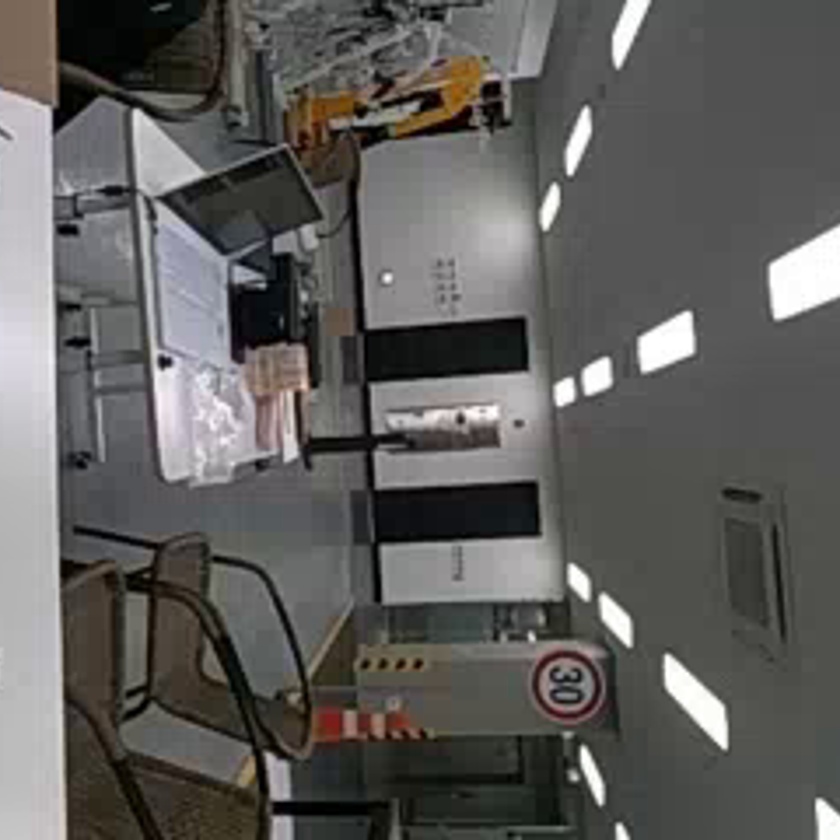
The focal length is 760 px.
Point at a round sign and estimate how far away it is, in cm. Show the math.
Position in the image: (568, 691)
Endpoints: (533, 687), (603, 687)
Size in the image = 603 - 533 = 70 px
Real size ≈ 42.0 cm
Distance from the camera = focal length × real size / size in the image = 760 × 42.0 / 70 = 456.0 cm
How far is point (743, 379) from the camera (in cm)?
391.0
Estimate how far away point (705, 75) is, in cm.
418.3
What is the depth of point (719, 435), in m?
4.269
